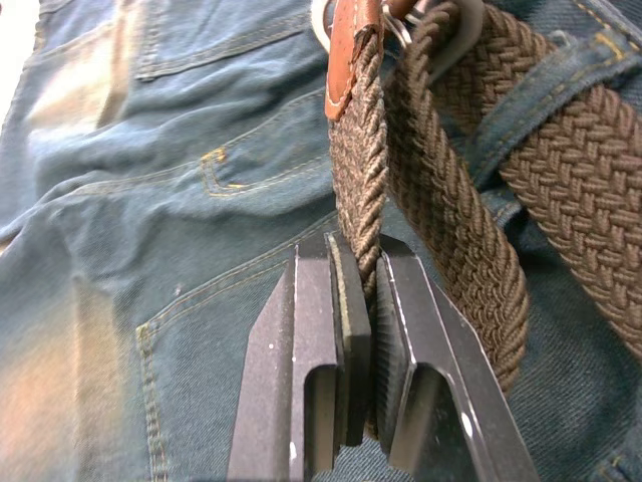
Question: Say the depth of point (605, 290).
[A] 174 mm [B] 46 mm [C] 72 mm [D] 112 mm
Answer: D

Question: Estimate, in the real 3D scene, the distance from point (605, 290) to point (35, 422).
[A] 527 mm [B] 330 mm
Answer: B

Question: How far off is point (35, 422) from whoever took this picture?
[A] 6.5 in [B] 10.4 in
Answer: B

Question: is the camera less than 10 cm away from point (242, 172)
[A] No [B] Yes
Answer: A

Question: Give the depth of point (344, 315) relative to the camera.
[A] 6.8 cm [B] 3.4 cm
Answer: A

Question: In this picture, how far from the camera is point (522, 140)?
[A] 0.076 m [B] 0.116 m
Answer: B

